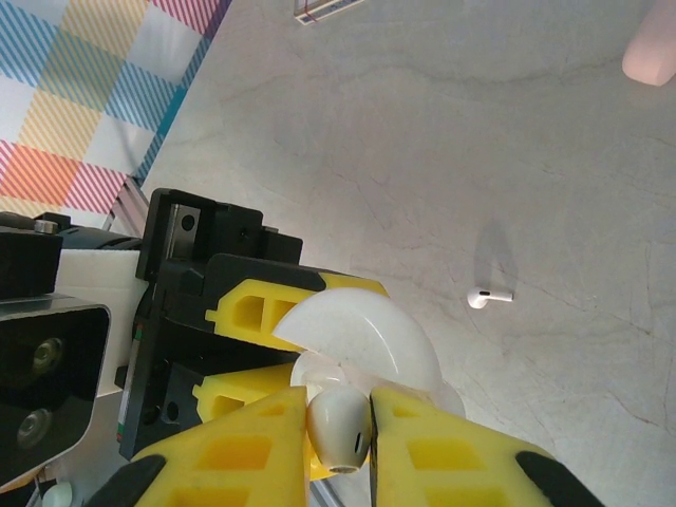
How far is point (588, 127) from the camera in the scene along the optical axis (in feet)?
0.961

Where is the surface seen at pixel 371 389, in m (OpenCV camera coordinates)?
(0.009, 0.031, 0.095)

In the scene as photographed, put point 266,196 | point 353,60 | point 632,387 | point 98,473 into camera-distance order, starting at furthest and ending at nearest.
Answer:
1. point 98,473
2. point 266,196
3. point 353,60
4. point 632,387

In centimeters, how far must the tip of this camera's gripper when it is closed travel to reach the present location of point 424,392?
1.9

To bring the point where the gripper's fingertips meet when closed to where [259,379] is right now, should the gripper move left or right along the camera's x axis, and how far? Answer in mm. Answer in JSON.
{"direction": "left", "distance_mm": 25}

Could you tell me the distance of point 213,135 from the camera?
57.1 cm

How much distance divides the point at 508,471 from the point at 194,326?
4.03 inches

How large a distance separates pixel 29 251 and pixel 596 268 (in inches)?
12.24

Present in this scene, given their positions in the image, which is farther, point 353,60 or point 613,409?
point 353,60

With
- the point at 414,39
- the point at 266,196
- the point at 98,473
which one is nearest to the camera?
the point at 414,39

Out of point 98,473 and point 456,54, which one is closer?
point 456,54

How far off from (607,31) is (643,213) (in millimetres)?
136

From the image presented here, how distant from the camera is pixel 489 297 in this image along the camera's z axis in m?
0.315

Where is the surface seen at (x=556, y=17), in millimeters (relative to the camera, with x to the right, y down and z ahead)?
(171, -183, 316)

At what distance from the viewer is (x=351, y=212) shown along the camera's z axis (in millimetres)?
412

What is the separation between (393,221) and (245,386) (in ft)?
0.906

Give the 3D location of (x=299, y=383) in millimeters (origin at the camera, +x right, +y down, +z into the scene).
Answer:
(-10, 38, 121)

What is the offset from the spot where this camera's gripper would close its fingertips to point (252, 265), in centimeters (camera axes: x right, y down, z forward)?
(-2.6, -3.2, 3.6)

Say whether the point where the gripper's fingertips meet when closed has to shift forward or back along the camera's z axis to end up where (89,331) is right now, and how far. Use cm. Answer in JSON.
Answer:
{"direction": "forward", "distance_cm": 1.9}

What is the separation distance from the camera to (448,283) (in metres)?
0.342

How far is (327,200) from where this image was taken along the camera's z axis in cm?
43.3

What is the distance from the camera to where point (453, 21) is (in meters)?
0.369

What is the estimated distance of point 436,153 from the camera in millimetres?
363

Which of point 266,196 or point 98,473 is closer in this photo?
point 266,196

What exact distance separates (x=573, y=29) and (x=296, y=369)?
33.3 cm

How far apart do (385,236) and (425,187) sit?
5.7 centimetres

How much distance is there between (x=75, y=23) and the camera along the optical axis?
0.543m
